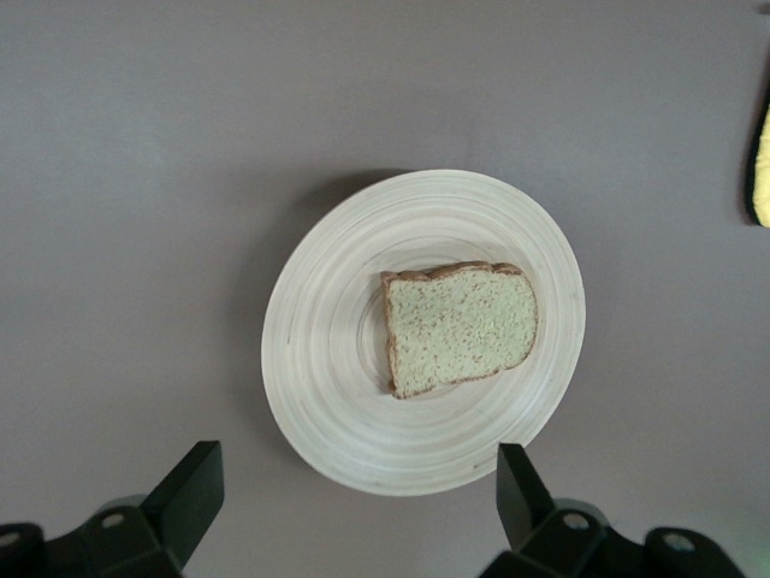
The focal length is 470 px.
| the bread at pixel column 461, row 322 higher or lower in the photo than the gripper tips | Higher. |
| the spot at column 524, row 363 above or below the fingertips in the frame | Above. |
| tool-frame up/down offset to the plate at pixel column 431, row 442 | 109 millimeters down. |
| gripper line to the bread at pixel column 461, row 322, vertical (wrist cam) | 14 millimeters up. |
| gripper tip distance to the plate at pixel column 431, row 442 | 311 millimeters. |
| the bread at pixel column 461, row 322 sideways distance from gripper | 76 millimeters to the right. |
